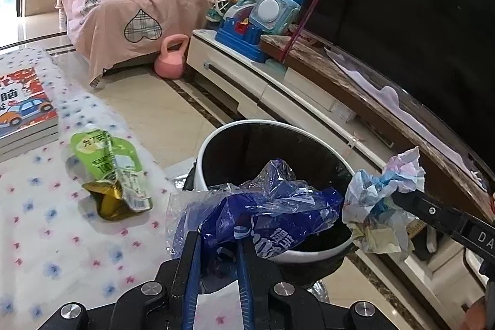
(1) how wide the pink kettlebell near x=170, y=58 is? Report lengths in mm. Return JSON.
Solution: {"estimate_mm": 151}
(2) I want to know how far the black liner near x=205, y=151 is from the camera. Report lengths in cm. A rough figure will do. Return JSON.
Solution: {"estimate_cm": 29}
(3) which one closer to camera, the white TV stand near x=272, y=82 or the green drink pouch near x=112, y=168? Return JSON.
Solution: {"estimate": "green drink pouch"}
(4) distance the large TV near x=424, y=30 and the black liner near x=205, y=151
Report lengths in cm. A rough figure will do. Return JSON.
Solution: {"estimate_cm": 95}
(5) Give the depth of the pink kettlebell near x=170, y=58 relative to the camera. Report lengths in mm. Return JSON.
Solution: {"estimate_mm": 1392}
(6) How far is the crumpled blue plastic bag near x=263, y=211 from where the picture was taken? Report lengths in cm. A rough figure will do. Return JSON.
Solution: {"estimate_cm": 11}
